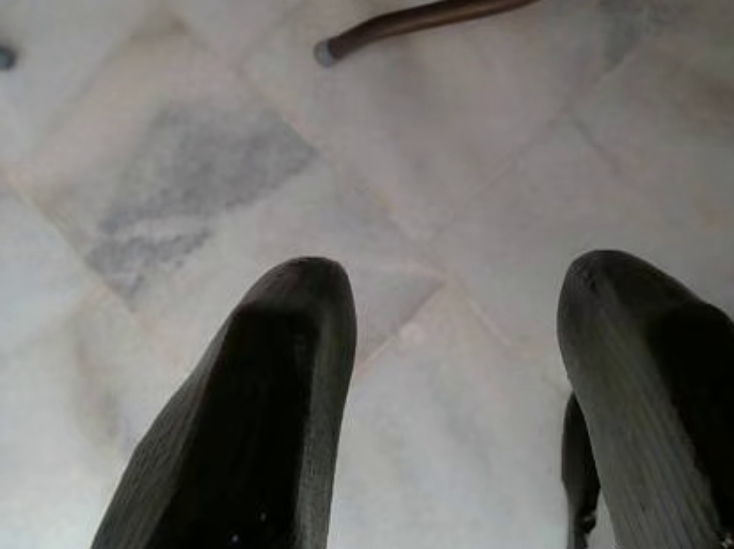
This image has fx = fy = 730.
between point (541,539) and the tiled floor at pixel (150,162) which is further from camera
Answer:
Of point (541,539) and the tiled floor at pixel (150,162), the more distant from the viewpoint is the tiled floor at pixel (150,162).
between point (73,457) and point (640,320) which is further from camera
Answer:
Of point (73,457) and point (640,320), the more distant from the viewpoint is point (73,457).
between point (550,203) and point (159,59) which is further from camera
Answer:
Of point (550,203) and point (159,59), the more distant from the viewpoint is point (159,59).
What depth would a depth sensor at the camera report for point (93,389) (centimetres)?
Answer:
In camera coordinates, point (93,389) has a depth of 75.3 centimetres.
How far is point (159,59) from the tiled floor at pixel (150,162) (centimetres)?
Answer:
A string stretched from point (159,59) to the tiled floor at pixel (150,162) would measure 12.0 centimetres.
